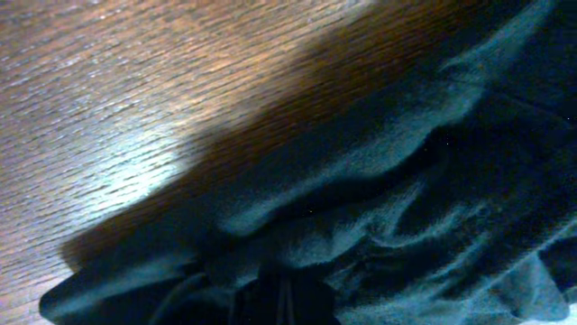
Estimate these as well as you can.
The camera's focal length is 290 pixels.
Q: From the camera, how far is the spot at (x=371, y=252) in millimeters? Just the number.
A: 94
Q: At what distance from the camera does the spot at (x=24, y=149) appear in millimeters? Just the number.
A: 74
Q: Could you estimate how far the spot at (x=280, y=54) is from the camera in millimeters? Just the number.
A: 67
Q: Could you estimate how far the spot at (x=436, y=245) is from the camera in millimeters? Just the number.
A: 91
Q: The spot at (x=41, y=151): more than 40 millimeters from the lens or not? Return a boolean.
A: True
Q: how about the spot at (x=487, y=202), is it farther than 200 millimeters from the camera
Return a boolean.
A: False
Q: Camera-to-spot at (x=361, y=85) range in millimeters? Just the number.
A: 74
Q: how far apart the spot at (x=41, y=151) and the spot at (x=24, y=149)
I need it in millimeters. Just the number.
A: 4
